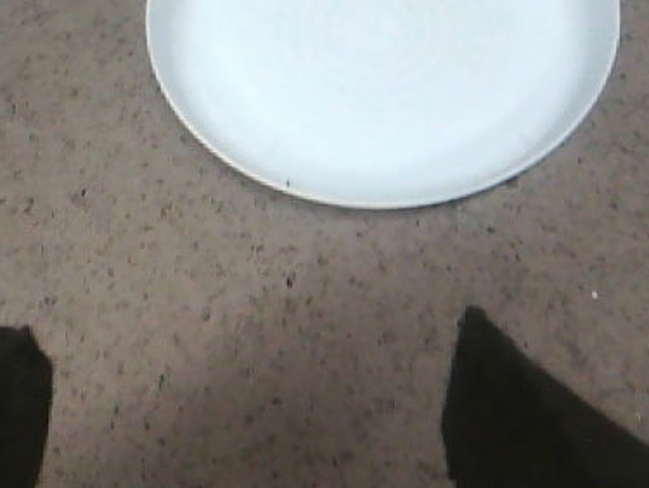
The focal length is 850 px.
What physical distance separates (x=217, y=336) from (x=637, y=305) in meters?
0.15

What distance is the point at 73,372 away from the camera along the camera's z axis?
0.984ft

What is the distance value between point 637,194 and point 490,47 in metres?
0.08

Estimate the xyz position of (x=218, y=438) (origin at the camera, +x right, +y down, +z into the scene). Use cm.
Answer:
(-3.6, 6.6, 29.2)

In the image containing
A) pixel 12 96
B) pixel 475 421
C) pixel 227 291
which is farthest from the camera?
pixel 12 96

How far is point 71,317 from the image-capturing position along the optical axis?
1.010ft

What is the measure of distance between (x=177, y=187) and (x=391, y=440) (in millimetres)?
123

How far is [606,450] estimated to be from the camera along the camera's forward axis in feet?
0.29

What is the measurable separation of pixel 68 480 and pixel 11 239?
9.4 centimetres

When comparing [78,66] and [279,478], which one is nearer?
[279,478]

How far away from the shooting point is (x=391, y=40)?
1.142ft

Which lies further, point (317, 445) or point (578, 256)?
point (578, 256)

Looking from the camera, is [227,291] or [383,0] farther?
[383,0]

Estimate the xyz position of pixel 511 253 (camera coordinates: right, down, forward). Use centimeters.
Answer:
(6.7, 0.3, 31.7)

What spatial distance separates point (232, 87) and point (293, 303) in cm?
9.4

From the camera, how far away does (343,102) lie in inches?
13.28

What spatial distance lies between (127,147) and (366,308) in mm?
115

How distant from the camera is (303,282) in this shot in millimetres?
313

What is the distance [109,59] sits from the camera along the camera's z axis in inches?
13.81

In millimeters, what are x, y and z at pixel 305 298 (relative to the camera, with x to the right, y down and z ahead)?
(-7, 20, 311)

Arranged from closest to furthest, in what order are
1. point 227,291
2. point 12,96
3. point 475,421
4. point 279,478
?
point 475,421 < point 279,478 < point 227,291 < point 12,96

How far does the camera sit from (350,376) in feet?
0.98

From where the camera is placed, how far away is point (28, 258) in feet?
1.04
